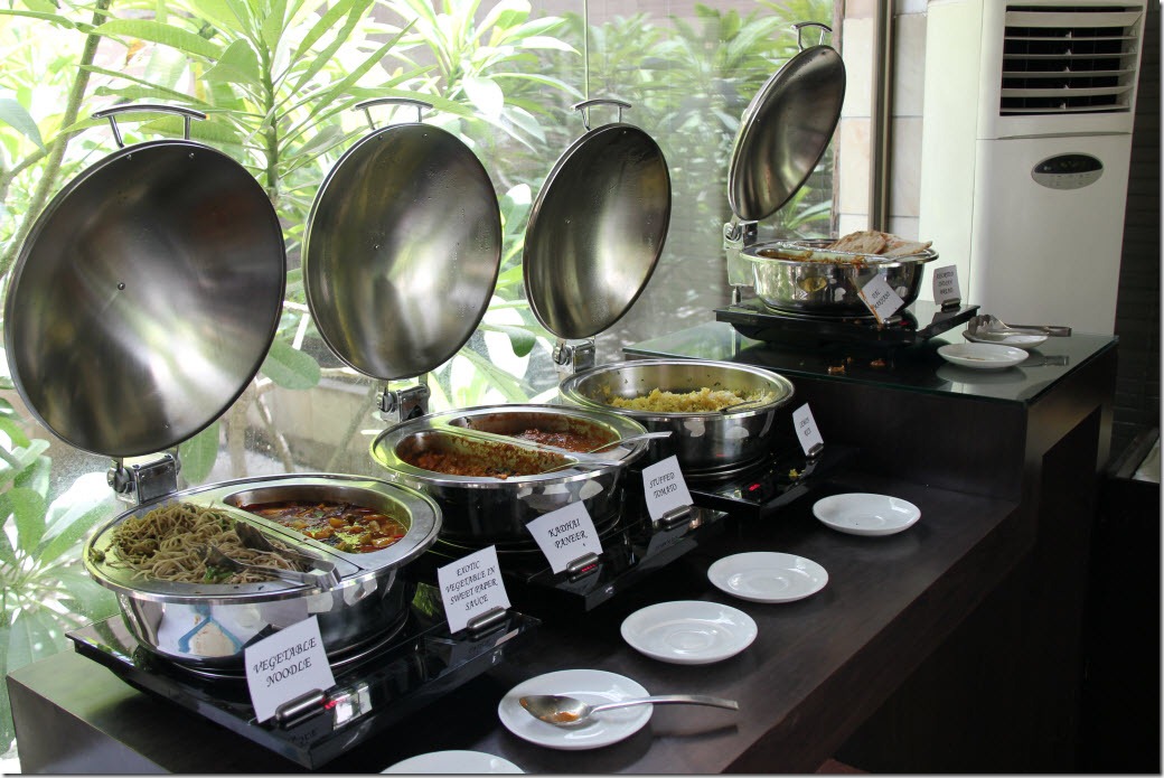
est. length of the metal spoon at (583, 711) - 0.23m.
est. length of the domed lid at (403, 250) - 0.37m.
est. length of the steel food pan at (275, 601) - 0.34m.
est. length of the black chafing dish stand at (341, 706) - 0.49m.
